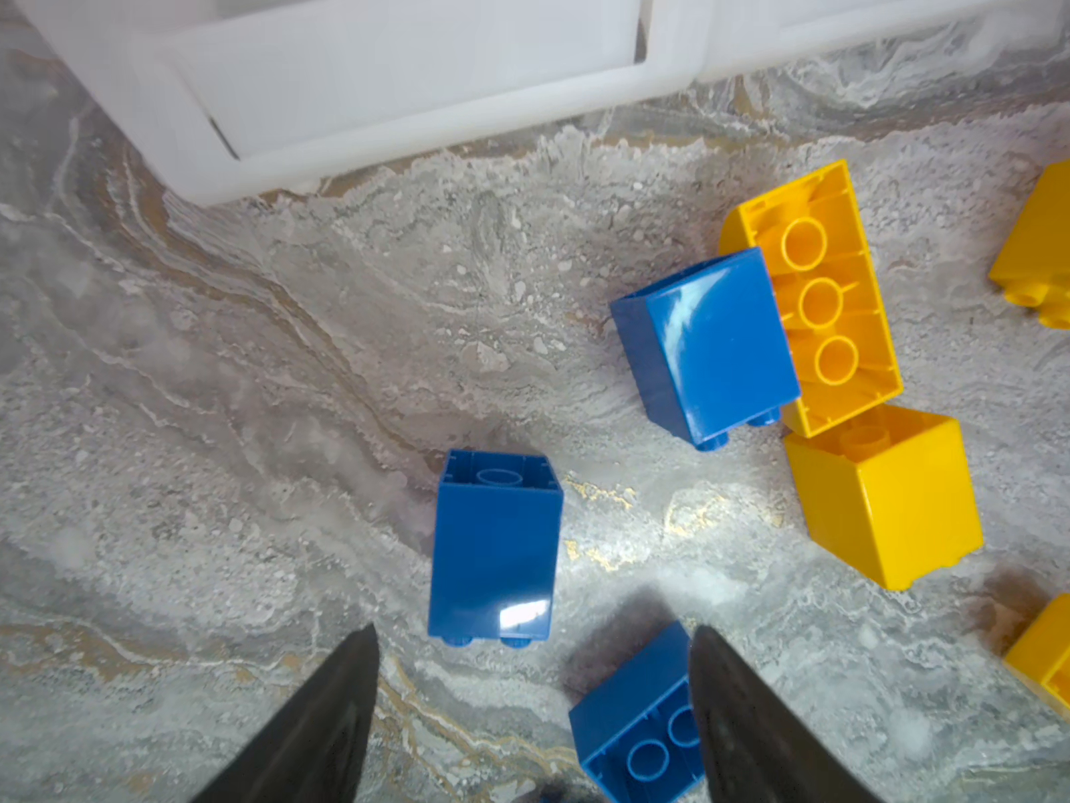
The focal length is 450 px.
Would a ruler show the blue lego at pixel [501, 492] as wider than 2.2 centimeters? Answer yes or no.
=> yes
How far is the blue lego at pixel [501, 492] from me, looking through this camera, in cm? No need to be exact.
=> 11 centimeters
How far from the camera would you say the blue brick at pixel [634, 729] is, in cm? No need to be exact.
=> 14 centimeters
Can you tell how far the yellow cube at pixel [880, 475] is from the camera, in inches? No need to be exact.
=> 5 inches
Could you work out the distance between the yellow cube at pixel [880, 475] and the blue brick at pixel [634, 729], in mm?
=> 102 millimeters
